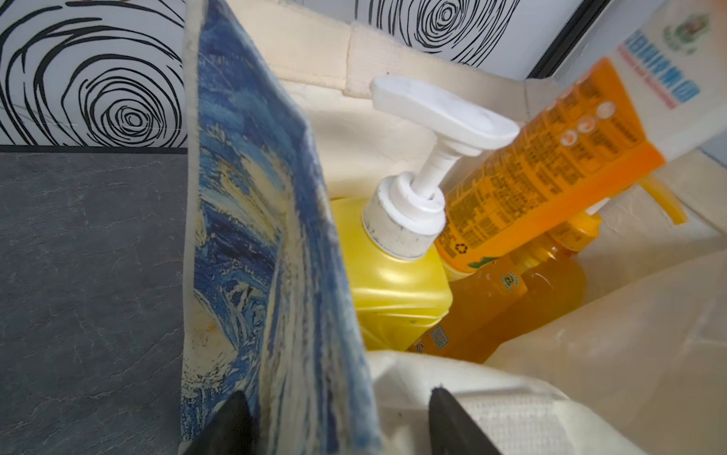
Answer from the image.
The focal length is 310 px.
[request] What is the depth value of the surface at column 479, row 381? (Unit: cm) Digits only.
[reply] 11.4
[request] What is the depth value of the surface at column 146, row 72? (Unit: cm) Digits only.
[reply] 38.3
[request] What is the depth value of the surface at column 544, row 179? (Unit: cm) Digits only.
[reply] 15.7
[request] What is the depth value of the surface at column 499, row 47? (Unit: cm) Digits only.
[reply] 62.8
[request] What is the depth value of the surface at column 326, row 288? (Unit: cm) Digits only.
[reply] 6.1
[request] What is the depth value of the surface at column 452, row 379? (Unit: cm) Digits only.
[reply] 11.1
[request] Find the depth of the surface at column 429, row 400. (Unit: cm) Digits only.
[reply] 10.0
